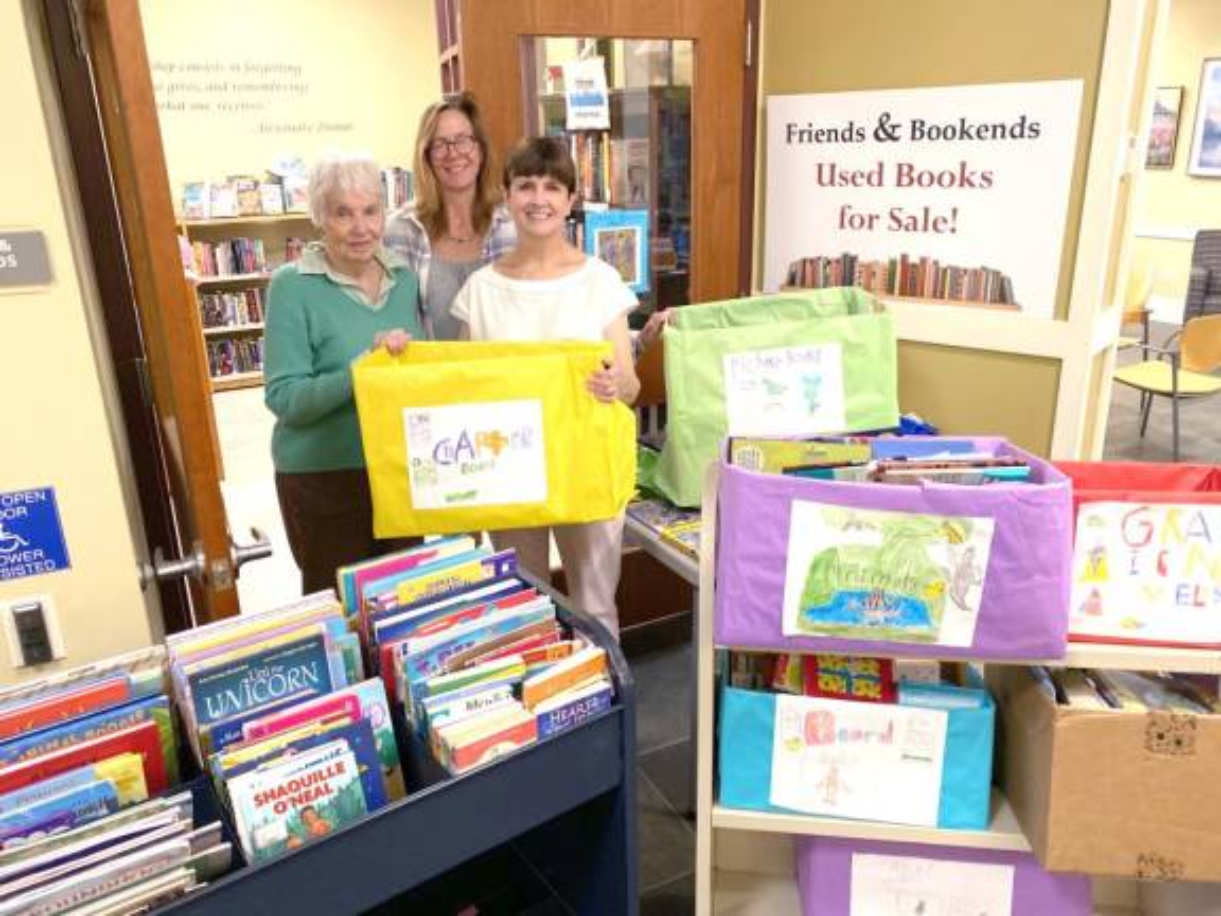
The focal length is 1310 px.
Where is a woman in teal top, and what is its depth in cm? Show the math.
Pixel: (323, 357)
Opposite edges: (310, 590), (348, 157)
Apparent span = √((348 − 310)² + (590 − 157)²) = 435 px
Physical span ≈ 110.7 cm
Distance from the camera = focal length × physical span / apparent span = 1310 × 110.7 / 435 = 333.4 cm
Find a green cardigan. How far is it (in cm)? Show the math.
Pixel: (323, 363)
Opposite edges: (295, 471), (342, 287)
Apparent span = √((342 − 295)² + (471 − 287)²) = 190 px
Physical span ≈ 48.1 cm
Distance from the camera = focal length × physical span / apparent span = 1310 × 48.1 / 190 = 331.6 cm
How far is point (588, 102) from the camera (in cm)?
406.9
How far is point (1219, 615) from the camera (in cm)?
255.1
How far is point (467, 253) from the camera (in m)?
3.659
